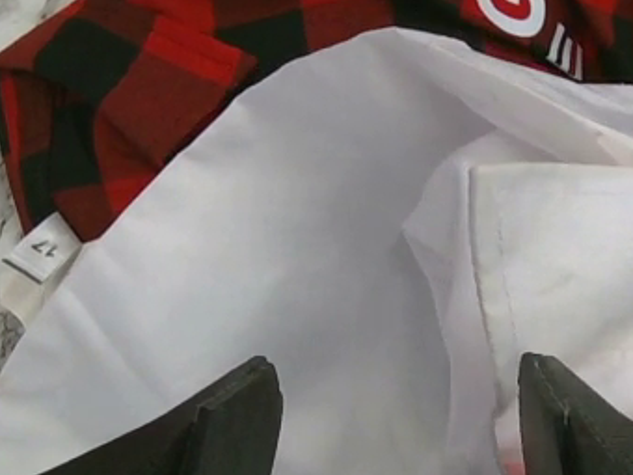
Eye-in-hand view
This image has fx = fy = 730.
Is the point at (308, 470) less than 600mm out from the lens? Write 1 for yes and 0 for no.
Answer: 1
I need to know if the point at (162, 196) is closer than 200mm to the camera. Write 1 for yes and 0 for no.
Answer: 0
distance from the point at (26, 326) to the point at (391, 17)?
Answer: 192mm
Depth to the point at (391, 17), please.
Answer: 305mm
Find the depth of the point at (594, 47).
Answer: 334mm
Estimate the distance from the camera to the point at (66, 239).
Answer: 311mm
Kindly provide the distance between the point at (254, 209) and the point at (66, 239).
Answer: 78mm
Along the viewing direction, how far away is the point at (254, 209)?
Answer: 294mm
